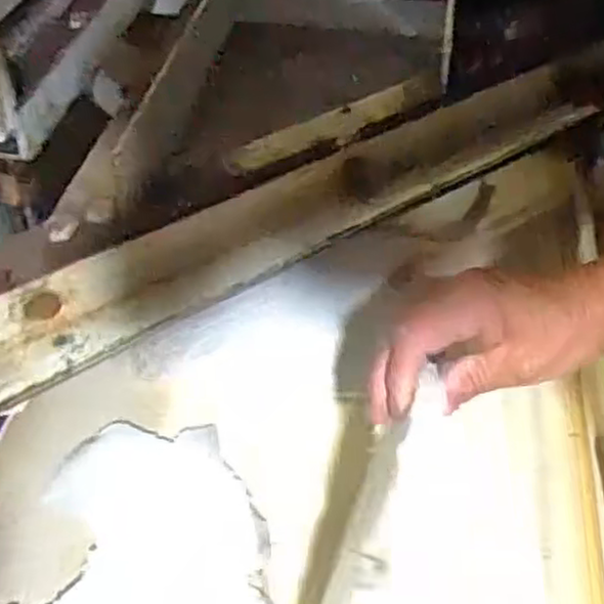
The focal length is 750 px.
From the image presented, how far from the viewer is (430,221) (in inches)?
25.11

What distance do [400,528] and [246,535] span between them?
90 mm

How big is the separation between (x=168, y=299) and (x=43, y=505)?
0.142 meters

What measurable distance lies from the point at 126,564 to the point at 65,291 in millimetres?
159

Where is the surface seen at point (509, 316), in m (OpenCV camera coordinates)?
(0.102, 0.007, 0.367)

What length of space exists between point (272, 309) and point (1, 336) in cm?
19.2

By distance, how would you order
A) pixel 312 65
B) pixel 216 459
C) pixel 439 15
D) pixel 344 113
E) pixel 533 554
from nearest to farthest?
pixel 533 554, pixel 216 459, pixel 344 113, pixel 439 15, pixel 312 65

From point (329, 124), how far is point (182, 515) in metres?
0.271

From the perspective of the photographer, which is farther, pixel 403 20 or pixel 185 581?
pixel 403 20

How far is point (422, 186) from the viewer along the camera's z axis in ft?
1.766

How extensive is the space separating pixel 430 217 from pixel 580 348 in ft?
0.954

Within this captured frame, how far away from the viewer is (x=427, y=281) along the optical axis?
56.8 cm

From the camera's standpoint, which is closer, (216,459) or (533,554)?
(533,554)

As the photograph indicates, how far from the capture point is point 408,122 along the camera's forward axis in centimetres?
52.8

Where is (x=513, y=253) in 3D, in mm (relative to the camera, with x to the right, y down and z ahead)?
(185, -43, 649)

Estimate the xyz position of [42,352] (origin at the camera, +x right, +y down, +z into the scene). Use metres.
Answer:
(-0.146, 0.028, 0.434)

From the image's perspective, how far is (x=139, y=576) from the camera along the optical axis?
1.407 feet

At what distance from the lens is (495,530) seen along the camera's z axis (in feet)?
1.429

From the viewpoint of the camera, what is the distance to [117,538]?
0.443 meters

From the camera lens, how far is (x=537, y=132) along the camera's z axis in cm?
57.9

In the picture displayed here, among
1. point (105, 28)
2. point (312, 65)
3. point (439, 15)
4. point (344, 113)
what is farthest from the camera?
point (312, 65)

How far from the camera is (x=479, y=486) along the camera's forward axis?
0.443m

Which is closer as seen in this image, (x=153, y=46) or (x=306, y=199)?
(x=306, y=199)
